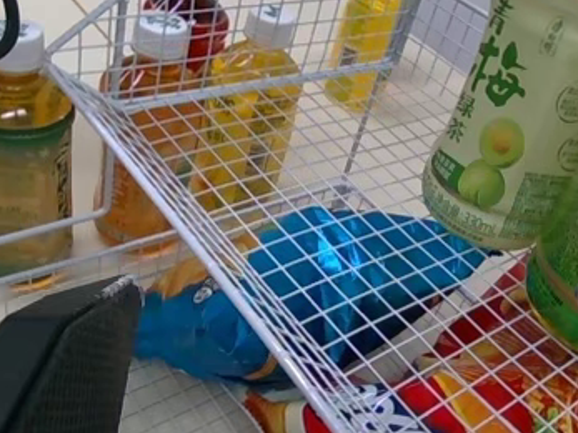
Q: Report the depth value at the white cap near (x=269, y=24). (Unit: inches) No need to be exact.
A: 15
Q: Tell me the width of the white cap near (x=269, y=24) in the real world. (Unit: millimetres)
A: 28
